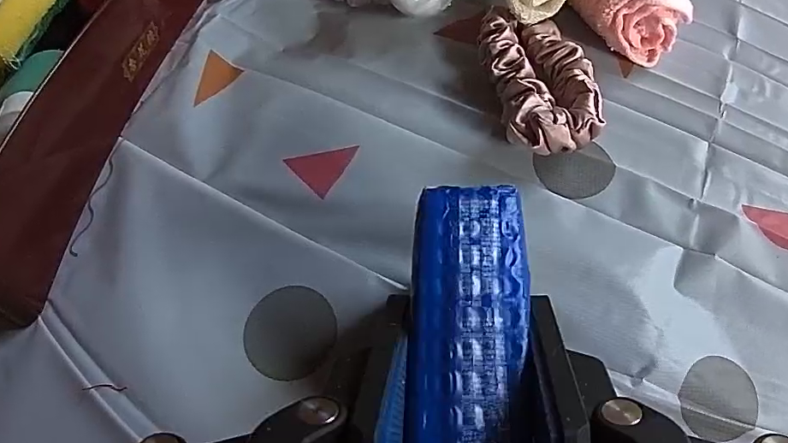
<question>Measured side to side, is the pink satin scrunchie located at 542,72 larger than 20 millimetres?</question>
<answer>yes</answer>
